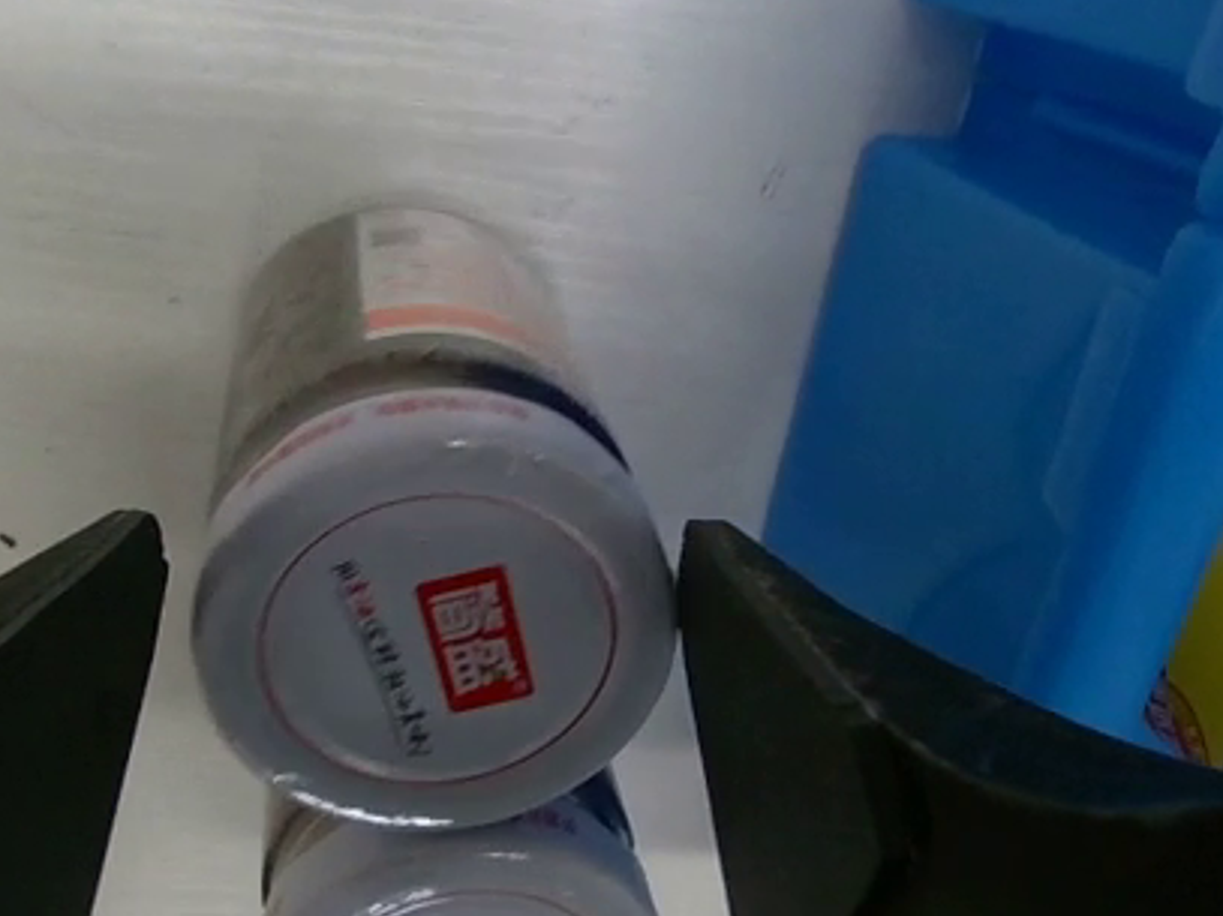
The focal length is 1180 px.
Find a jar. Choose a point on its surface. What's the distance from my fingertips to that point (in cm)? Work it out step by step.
Where the fingertips would meet: at (412, 543), depth: about 14.9 cm
Jar: at (434, 632), depth: about 14.3 cm
Ahead = object depth - fingertip depth = 14.3 - 14.9 = -0.6 cm
Right of the fingertips: about 0.3 cm
Down from the fingertips: about 1.0 cm
Straight-line distance = sqrt(ahead^2 + right^2 + down^2) = sqrt((-0.6)^2 + 0.3^2 + 1.0^2) = 1.2 cm
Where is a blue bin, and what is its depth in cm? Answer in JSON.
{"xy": [1128, 295], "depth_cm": 12.9}
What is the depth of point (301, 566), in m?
0.14
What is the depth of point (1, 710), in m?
0.10
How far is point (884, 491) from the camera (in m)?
0.20
